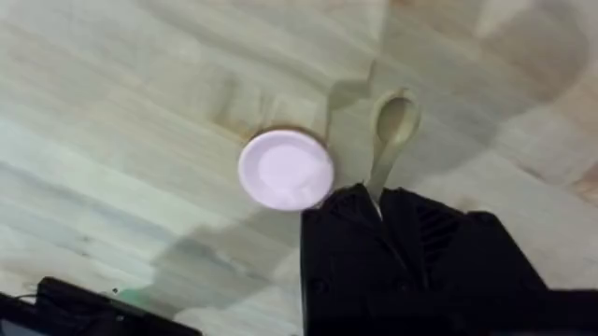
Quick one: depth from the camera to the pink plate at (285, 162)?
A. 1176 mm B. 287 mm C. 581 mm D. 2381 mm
B

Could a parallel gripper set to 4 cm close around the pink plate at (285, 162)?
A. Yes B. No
B

